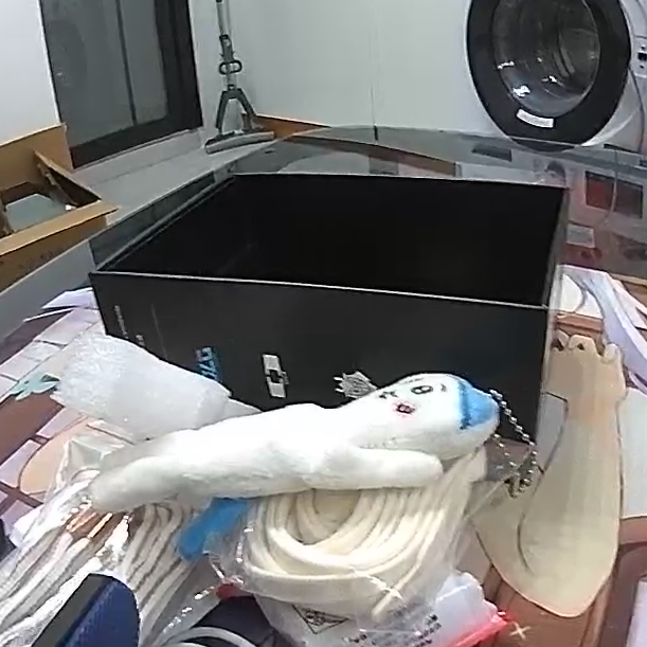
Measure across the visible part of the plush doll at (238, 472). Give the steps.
True span: about 11.7 cm
Endpoints: (94, 506), (498, 412)
Span in the image = sqrt((498 - 94)^2 + (506 - 412)^2) = 415 px
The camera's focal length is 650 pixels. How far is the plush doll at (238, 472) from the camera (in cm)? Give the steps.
Depth = focal length * true span / span in the image = 650 * 11.7 / 415 = 18.3 cm
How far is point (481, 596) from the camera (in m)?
0.177
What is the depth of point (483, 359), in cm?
20.5
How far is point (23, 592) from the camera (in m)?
0.164
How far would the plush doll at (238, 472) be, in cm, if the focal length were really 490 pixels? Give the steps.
Depth = focal length * true span / span in the image = 490 * 11.7 / 415 = 13.8 cm
